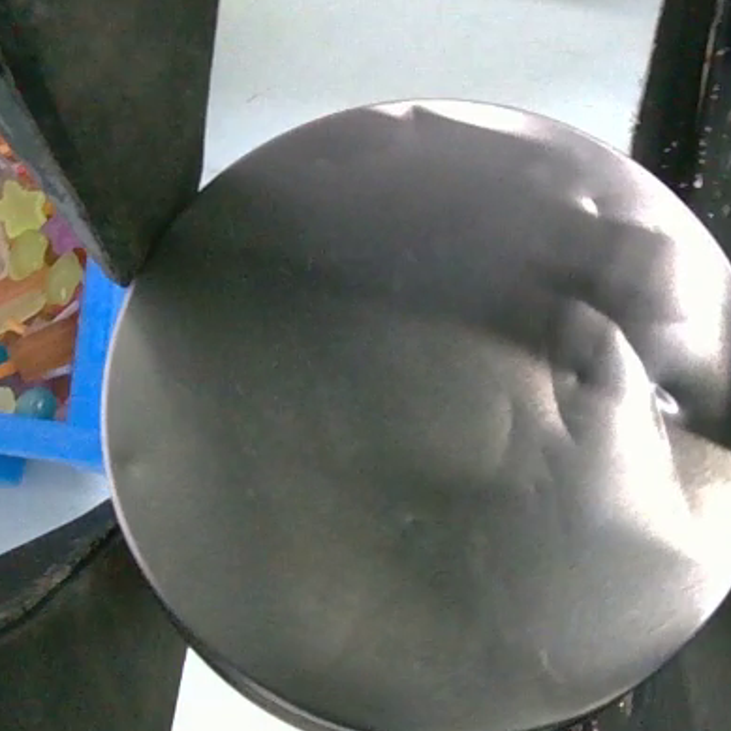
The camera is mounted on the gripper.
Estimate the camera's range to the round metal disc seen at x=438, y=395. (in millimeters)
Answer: 94 millimeters
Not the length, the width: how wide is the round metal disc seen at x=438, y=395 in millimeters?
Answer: 78 millimeters
